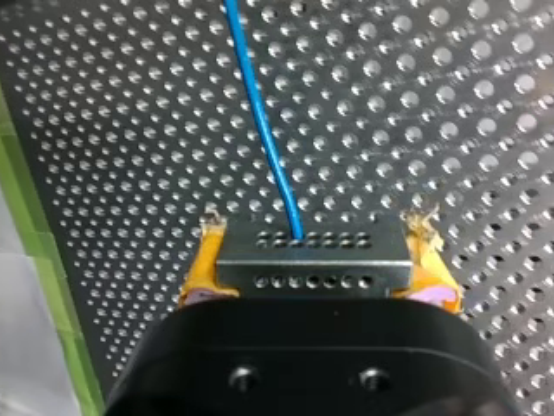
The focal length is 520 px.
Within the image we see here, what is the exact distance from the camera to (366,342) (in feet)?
0.255

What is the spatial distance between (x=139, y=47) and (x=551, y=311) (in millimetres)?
320

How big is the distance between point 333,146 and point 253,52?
7.8cm

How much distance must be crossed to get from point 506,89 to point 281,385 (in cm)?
24.3

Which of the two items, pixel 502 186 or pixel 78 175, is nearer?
pixel 502 186

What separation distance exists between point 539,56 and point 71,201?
1.270 feet

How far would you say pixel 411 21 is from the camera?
277 mm

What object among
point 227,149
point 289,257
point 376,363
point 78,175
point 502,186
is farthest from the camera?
point 78,175

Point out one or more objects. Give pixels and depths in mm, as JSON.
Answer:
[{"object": "grey connector", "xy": [310, 271], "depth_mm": 110}]

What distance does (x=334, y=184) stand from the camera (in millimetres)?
334

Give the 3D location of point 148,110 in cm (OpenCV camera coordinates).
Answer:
(-9.5, -7.2, 39.1)

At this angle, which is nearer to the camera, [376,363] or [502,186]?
[376,363]

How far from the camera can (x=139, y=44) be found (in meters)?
0.374

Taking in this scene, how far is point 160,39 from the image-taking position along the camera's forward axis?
0.363m

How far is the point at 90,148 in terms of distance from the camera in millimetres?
435

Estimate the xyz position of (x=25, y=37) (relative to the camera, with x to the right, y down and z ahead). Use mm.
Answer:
(-198, -134, 426)

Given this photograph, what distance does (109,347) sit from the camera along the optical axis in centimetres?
52.4

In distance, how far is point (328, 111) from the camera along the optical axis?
32.0 cm
